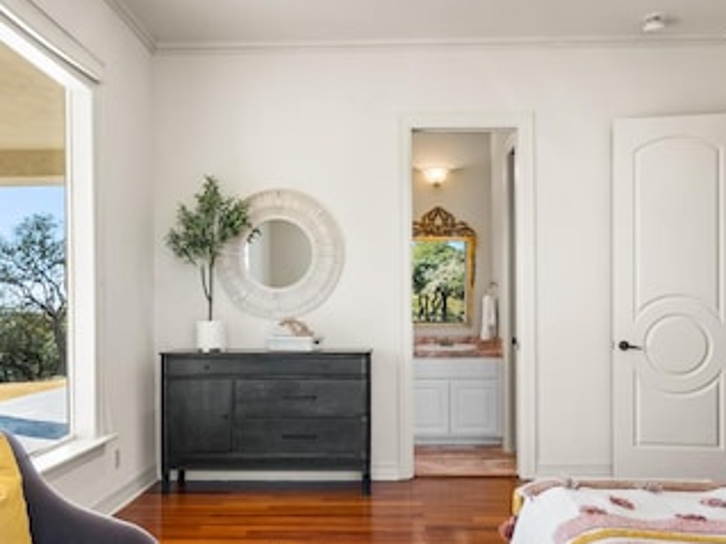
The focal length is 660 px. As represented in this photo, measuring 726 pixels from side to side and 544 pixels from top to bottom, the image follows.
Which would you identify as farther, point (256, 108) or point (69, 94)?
point (256, 108)

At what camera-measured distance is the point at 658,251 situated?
418 cm

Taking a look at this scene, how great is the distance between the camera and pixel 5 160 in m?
2.98

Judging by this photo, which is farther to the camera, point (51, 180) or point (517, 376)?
point (517, 376)

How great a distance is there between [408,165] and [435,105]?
1.38 feet

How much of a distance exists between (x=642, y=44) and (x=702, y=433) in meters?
2.53

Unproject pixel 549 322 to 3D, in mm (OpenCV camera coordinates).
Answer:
(1229, 340, 4292)

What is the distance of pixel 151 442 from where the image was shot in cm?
420

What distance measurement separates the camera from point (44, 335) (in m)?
3.22

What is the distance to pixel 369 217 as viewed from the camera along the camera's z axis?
4.37 meters

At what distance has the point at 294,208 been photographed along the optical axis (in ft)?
14.4

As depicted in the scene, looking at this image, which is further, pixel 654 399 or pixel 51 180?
pixel 654 399

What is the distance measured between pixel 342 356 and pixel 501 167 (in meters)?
2.54

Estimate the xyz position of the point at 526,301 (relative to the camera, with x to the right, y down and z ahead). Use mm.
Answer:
(1082, 206, 4314)

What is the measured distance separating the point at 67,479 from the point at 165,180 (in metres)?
2.08

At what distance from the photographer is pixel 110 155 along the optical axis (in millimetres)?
3782

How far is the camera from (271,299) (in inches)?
172

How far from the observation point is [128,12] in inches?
157

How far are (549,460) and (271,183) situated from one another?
2581 mm

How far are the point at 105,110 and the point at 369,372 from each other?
6.92ft

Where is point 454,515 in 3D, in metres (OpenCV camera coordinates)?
(0.50, 1.34, 3.50)
